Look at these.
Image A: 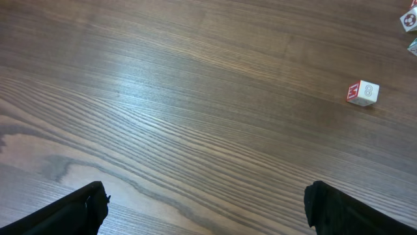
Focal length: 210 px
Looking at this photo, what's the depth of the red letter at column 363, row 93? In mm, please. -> About 333 millimetres.
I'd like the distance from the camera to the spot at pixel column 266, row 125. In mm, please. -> The depth is 354 millimetres.
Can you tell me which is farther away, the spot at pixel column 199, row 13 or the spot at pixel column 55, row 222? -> The spot at pixel column 199, row 13.
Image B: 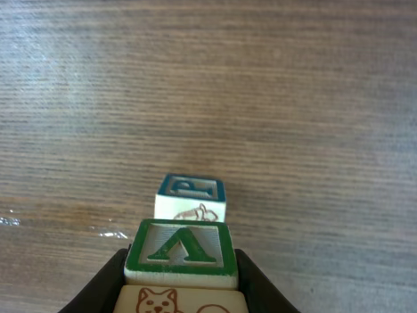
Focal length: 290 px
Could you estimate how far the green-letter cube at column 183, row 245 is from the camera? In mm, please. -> 88 millimetres.
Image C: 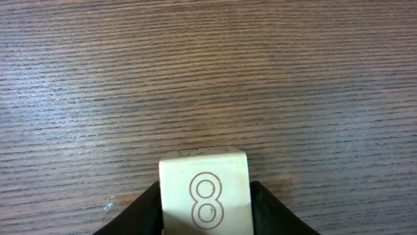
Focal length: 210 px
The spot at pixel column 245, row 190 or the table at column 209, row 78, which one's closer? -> The spot at pixel column 245, row 190, by the look of it.
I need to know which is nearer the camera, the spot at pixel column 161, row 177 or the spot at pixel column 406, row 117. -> I'd say the spot at pixel column 161, row 177.
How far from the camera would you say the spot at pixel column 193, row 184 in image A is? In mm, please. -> Looks like 335 millimetres.
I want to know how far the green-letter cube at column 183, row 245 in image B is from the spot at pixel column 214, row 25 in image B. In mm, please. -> About 97 millimetres, straight-line.
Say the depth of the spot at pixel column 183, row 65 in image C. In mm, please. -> It's 104 millimetres away.
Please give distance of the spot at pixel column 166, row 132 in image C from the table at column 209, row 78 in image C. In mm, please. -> Approximately 34 millimetres.
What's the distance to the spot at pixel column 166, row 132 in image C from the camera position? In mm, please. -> Roughly 102 millimetres.
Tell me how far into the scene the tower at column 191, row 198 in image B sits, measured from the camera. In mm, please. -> Roughly 124 millimetres from the viewpoint.
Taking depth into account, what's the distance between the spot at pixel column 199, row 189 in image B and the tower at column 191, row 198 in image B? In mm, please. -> About 12 millimetres apart.
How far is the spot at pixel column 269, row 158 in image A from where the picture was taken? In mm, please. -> Close to 343 millimetres.
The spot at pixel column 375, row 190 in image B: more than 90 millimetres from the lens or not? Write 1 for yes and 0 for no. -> 1
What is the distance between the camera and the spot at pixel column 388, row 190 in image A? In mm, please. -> Roughly 331 millimetres.
